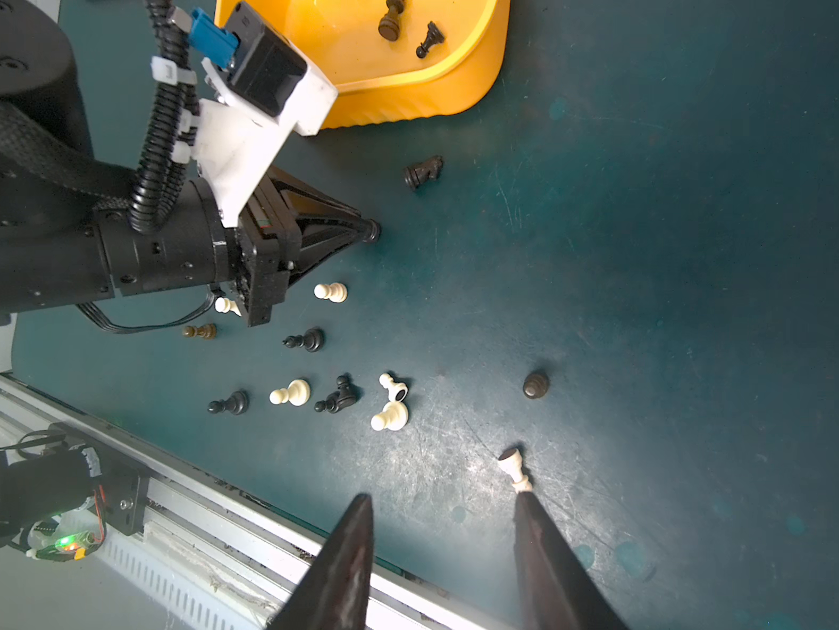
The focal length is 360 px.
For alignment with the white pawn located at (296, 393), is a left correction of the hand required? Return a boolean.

true

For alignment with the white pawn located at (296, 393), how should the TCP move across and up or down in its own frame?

left 4.8 in and down 4.5 in

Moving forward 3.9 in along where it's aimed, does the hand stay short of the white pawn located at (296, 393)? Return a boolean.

true

